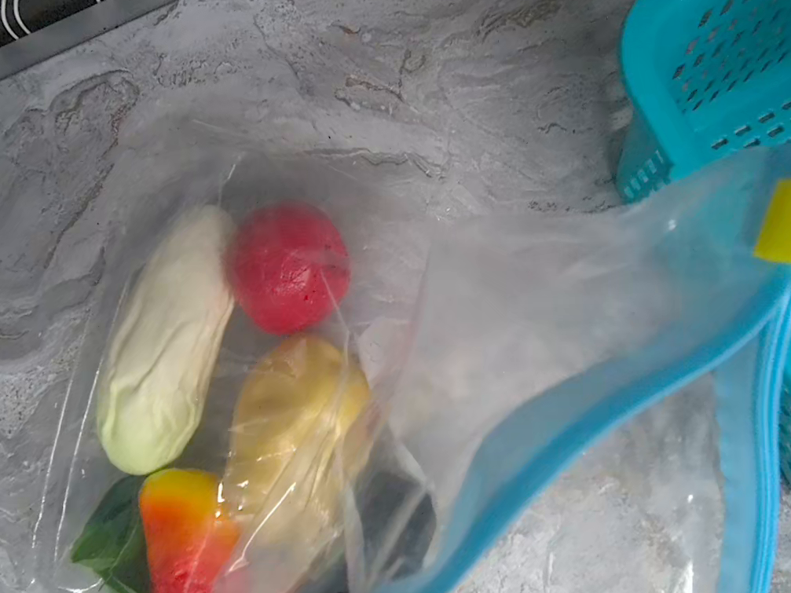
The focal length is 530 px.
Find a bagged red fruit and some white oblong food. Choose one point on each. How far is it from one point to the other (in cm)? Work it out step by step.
Bagged red fruit: pixel (288, 265), depth ≈ 24.8 cm
White oblong food: pixel (166, 342), depth ≈ 24.7 cm
Gap across the image ≈ 6.6 cm
Depth gap = 24.8 - 24.7 = 0.1 cm
Total distance = √(gap across the image² + depth gap²) = √(6.6² + 0.1²) = 6.6 cm
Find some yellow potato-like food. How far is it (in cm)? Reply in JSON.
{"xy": [296, 417], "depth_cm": 24.7}
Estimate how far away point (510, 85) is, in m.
0.309
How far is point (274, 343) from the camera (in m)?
0.274
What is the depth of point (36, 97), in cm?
31.8
